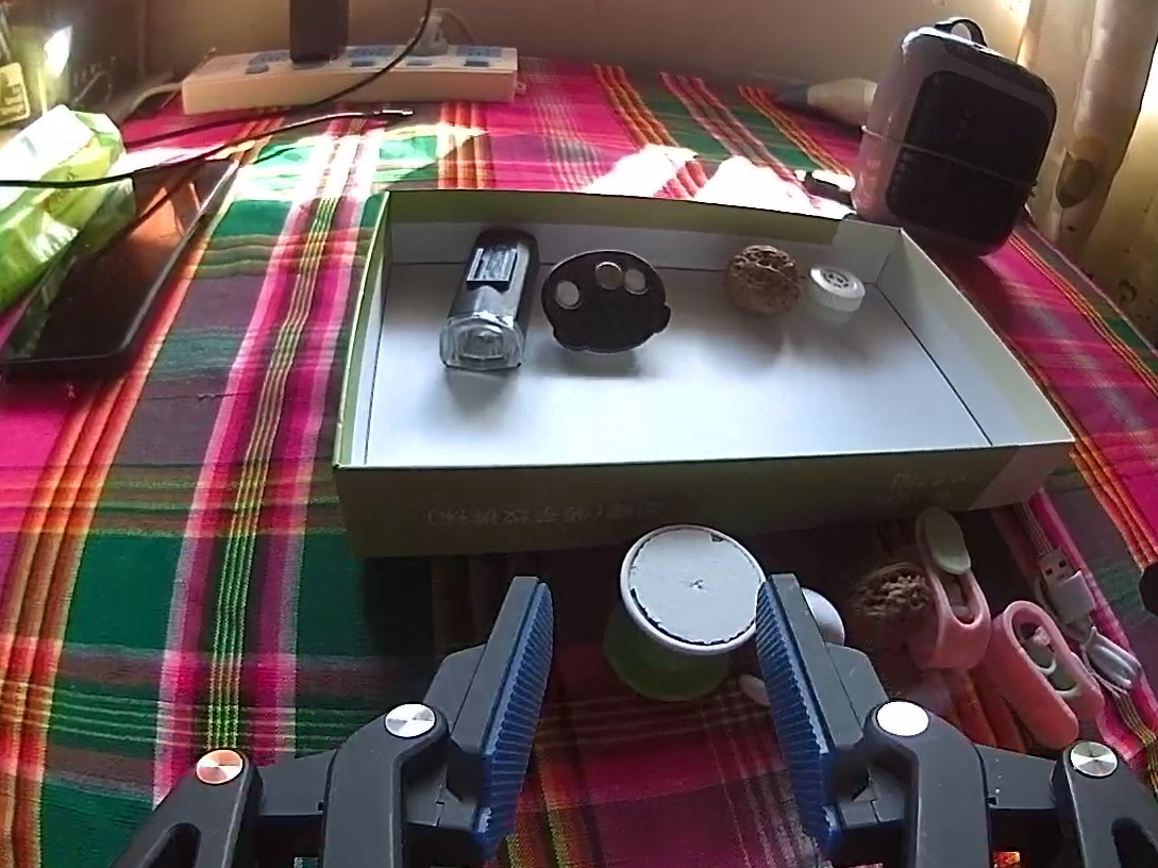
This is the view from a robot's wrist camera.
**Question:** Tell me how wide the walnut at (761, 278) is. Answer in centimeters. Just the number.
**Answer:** 3.1

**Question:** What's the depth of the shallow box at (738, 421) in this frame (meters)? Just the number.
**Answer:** 0.228

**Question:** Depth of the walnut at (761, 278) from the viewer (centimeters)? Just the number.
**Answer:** 26.0

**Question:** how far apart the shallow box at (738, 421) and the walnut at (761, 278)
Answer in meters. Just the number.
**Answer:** 0.069

